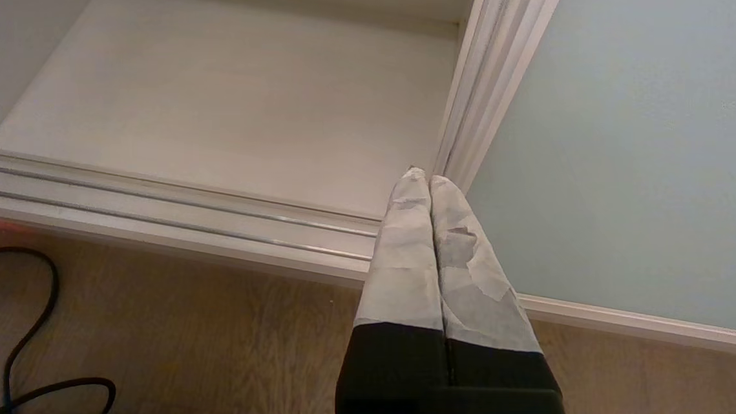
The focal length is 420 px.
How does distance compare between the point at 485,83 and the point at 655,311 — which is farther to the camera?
the point at 655,311

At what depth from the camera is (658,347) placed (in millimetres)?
698

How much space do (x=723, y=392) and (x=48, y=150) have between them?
1233mm

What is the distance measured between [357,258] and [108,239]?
440 mm

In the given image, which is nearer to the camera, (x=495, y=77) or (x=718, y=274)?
(x=495, y=77)

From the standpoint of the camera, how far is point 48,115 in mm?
762

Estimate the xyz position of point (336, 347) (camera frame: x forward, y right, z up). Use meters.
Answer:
(0.679, -0.051, -0.230)

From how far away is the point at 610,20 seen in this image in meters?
0.211

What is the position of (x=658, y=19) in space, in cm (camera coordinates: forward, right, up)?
(21.0, 15.3, 9.9)

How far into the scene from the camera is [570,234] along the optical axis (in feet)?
1.458

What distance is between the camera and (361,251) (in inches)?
26.85

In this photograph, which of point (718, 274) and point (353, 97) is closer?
point (718, 274)

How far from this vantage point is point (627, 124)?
282 millimetres

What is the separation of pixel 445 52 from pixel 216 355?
2.341ft

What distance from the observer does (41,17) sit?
0.778m

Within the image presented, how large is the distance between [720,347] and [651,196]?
1.829 ft

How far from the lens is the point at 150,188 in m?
0.721
